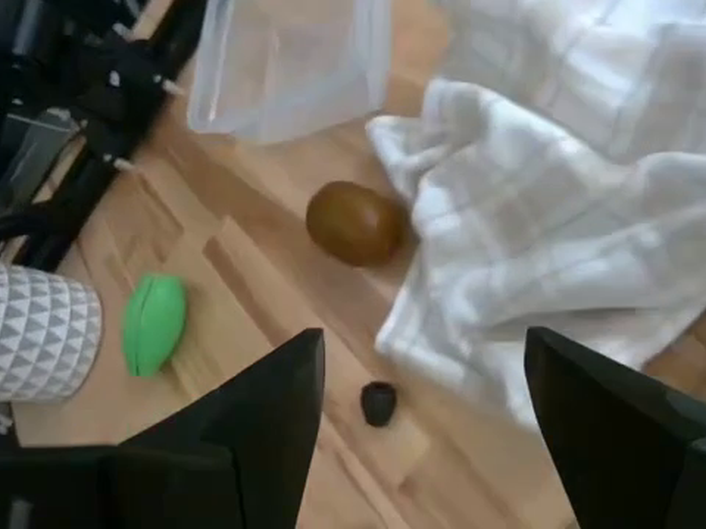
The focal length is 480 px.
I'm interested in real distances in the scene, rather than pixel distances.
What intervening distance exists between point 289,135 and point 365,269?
0.486 feet

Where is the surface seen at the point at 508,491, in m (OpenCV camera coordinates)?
(0.081, 0.118, 0.242)

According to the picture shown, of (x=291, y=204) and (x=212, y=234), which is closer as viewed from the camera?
(x=291, y=204)

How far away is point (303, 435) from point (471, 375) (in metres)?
0.197

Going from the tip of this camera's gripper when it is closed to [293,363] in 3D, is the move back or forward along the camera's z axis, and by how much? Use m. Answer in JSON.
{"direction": "back", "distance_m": 0.023}

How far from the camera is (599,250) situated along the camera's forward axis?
8.04 inches

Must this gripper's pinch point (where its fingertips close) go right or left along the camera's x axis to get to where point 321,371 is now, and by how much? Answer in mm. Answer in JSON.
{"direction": "left", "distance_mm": 25}

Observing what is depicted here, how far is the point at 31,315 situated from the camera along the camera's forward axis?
45.6cm

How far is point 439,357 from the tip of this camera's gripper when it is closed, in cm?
17.5

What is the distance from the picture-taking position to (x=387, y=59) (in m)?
0.365

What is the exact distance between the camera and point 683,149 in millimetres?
197

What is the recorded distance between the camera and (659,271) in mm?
186

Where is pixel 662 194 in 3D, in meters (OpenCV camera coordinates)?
(0.133, -0.030, 0.195)

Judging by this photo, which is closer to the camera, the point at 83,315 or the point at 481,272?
the point at 481,272

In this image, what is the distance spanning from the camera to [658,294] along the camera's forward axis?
189mm

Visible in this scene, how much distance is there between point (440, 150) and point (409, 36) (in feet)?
0.459

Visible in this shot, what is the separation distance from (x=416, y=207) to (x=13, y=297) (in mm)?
388

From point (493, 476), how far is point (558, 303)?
0.101 m

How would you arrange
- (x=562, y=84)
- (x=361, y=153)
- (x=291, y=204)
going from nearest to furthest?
(x=562, y=84) → (x=361, y=153) → (x=291, y=204)

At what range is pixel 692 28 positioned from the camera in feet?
0.659

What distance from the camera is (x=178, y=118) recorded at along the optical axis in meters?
0.541

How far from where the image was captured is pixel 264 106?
353mm

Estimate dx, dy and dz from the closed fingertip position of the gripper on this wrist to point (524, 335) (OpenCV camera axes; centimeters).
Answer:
(7.0, 1.8, 13.1)

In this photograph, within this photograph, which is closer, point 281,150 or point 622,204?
point 622,204

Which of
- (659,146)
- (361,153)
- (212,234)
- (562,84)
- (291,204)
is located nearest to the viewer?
(659,146)

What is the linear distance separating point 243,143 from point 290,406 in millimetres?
414

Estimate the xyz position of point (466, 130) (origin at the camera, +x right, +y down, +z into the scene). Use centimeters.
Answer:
(6.6, -7.8, 27.0)
